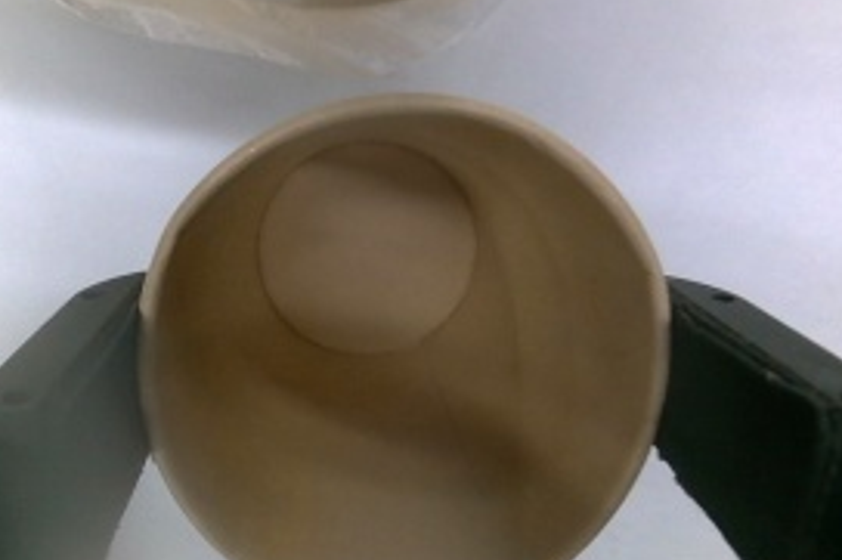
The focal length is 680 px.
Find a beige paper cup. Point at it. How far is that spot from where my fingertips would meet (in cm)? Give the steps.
Where the fingertips would meet: at (389, 311), depth ≈ 11.2 cm
Beige paper cup: at (403, 295), depth ≈ 16.4 cm
Ahead = object depth - fingertip depth = 16.4 - 11.2 = 5.2 cm
Right of the fingertips ≈ 0.8 cm
Down from the fingertips ≈ -0.1 cm
Total distance = √(ahead² + right² + down²) = √(5.2² + 0.8² + (-0.1)²) = 5.3 cm
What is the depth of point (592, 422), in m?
0.09
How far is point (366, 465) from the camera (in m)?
0.11
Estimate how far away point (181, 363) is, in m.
0.09
